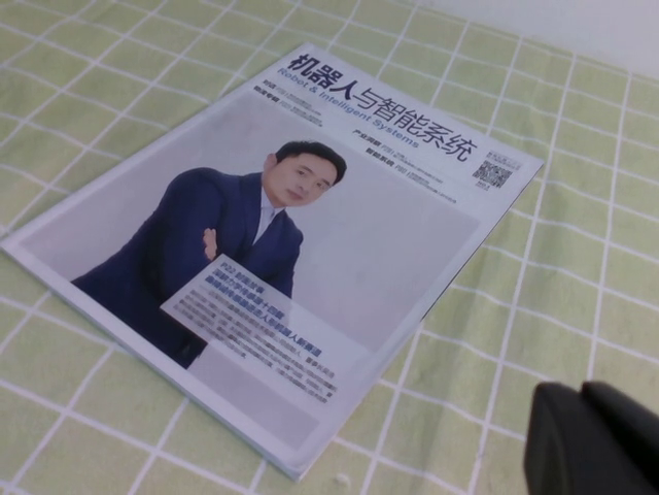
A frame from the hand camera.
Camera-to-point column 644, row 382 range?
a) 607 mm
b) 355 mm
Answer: b
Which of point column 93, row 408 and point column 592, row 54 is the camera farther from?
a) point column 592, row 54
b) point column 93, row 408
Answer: a
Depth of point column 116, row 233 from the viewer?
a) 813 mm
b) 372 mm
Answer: b
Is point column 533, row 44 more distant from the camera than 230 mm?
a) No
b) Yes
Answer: b
